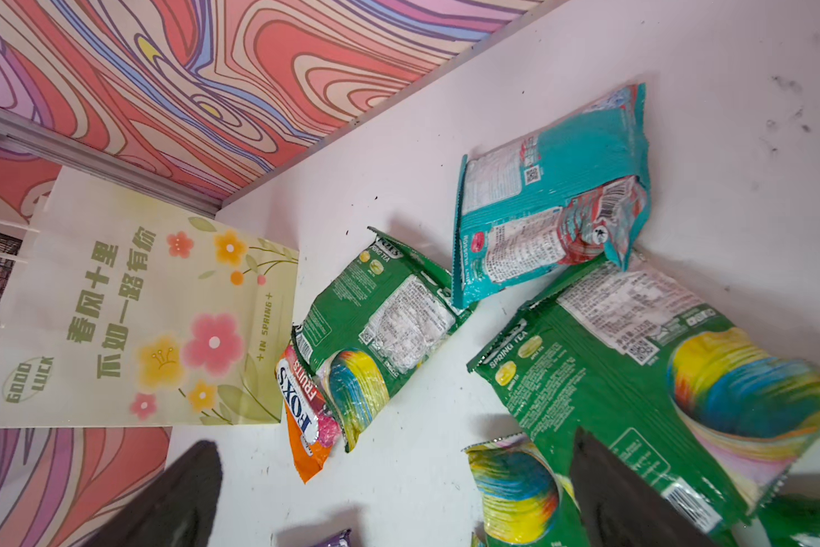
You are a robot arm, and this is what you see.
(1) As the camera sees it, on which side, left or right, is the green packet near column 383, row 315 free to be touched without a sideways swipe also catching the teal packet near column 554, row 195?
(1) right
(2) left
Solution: 2
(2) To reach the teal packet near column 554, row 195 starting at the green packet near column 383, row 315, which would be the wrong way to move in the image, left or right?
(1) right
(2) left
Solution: 2
